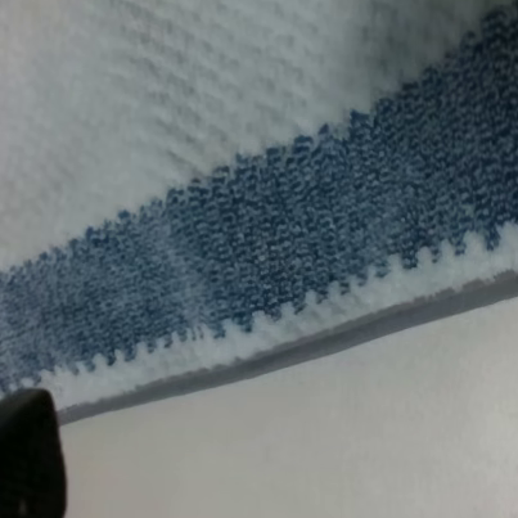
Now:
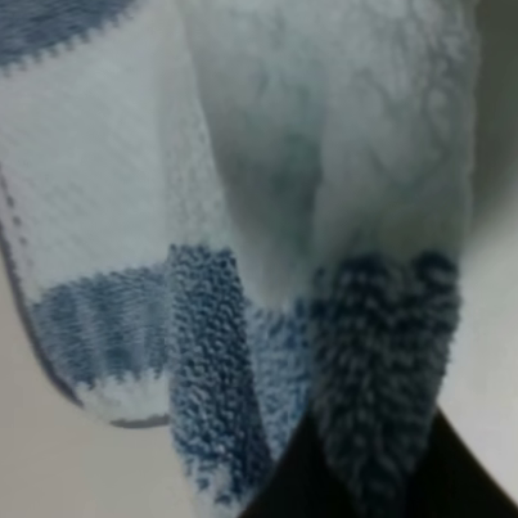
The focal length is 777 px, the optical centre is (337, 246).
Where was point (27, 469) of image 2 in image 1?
out of view
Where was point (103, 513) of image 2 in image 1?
out of view
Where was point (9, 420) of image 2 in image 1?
out of view
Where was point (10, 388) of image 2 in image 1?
out of view
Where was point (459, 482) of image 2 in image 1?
on the gripper
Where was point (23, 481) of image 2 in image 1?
out of view
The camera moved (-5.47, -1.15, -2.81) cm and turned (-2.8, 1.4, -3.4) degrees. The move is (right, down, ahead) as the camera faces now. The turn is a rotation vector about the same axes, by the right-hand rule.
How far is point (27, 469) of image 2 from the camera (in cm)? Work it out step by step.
In image 1: out of view, so can't triangulate
Depth ≈ 37.3 cm
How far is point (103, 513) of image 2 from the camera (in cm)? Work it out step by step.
In image 1: out of view, so can't triangulate
Depth ≈ 35.8 cm
